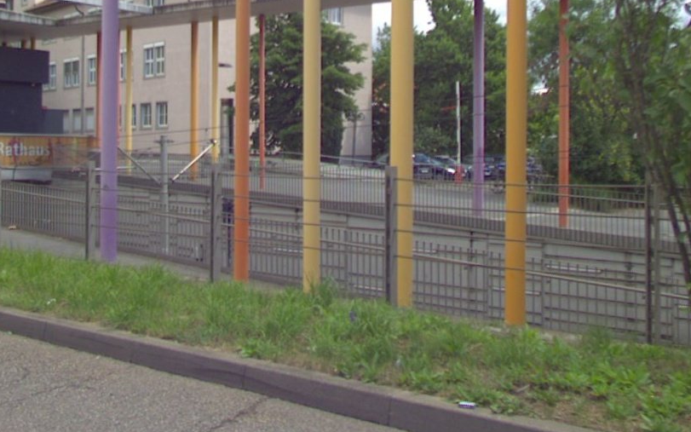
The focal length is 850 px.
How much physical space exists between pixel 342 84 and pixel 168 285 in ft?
83.4

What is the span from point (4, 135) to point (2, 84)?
2107 millimetres

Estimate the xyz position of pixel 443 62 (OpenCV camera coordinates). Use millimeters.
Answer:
(6174, -9572, 54809)

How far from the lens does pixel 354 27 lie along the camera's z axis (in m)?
56.9

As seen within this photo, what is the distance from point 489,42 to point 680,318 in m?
40.2

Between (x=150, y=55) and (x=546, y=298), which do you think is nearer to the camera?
(x=546, y=298)

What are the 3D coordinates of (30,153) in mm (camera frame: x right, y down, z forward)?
(-12467, -2343, 32371)

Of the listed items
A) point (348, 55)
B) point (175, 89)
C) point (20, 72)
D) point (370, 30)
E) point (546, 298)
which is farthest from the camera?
point (370, 30)

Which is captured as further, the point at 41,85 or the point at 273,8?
the point at 41,85

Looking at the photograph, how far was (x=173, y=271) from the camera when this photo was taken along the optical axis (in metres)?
15.7

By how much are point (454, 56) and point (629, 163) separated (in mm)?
28517

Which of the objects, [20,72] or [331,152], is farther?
[331,152]

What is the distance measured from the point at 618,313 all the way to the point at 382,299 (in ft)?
20.6

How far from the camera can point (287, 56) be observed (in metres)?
40.1

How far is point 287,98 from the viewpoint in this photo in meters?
39.4

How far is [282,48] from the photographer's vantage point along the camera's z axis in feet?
131

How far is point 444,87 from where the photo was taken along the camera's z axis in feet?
184

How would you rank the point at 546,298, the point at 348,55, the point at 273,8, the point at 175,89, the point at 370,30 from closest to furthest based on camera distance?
1. the point at 546,298
2. the point at 273,8
3. the point at 348,55
4. the point at 175,89
5. the point at 370,30

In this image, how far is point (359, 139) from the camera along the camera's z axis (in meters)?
57.8

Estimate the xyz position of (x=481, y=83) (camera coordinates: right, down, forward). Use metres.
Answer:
(8.44, -8.13, 54.12)

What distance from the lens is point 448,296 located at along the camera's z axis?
2280 cm

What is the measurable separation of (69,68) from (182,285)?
5071 centimetres

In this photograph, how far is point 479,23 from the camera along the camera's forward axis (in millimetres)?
58889
